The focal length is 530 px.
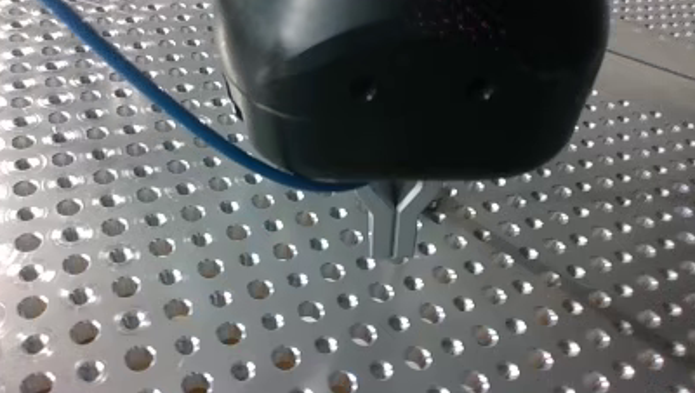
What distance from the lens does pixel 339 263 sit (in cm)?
20.2

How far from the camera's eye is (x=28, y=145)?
0.726 ft

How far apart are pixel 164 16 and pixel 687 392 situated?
31.4cm

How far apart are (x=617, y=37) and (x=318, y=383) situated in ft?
1.19

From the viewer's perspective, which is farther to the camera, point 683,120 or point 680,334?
point 683,120

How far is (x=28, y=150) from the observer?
21.8cm

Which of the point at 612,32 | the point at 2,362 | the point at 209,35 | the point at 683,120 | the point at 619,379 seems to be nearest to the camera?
the point at 2,362

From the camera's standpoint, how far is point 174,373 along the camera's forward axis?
0.528ft

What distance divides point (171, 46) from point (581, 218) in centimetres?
23.1

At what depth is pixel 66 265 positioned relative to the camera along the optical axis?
0.18 m

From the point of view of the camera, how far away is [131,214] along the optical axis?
203mm

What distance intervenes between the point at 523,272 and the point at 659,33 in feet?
1.02

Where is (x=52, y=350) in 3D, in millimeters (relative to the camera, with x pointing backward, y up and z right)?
(-160, -47, -89)

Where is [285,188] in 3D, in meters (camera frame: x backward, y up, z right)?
(-0.227, 0.003, -0.026)

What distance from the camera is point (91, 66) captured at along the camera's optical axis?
0.27 m

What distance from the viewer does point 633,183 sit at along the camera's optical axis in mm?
271

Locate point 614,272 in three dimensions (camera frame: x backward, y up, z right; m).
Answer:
(-0.222, -0.032, 0.112)

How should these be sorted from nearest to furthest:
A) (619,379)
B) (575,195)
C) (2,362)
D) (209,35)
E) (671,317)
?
(2,362) → (619,379) → (671,317) → (575,195) → (209,35)

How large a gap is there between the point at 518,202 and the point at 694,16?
34.7cm

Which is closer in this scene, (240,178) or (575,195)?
(240,178)

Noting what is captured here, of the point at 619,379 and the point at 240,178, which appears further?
the point at 240,178

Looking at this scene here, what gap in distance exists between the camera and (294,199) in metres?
0.23

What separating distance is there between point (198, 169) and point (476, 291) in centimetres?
12.5
